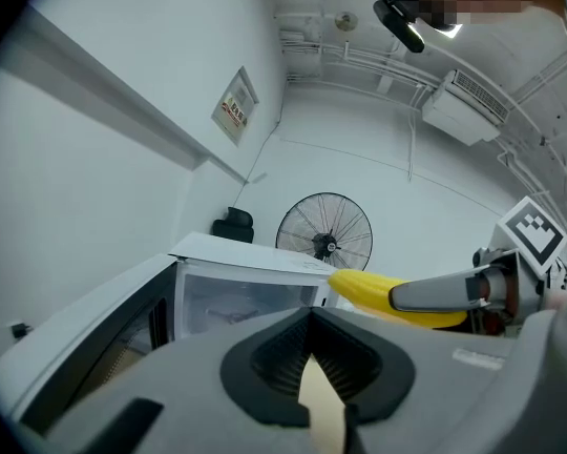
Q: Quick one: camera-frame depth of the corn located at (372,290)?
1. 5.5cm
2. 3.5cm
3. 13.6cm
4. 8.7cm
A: 3
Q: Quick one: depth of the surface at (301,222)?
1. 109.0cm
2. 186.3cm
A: 1
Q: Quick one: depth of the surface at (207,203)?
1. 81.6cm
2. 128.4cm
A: 2
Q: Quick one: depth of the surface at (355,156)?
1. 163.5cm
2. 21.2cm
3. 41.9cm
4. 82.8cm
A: 1
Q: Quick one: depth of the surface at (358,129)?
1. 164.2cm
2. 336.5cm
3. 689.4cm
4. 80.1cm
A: 1
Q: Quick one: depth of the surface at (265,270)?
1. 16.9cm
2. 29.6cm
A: 2
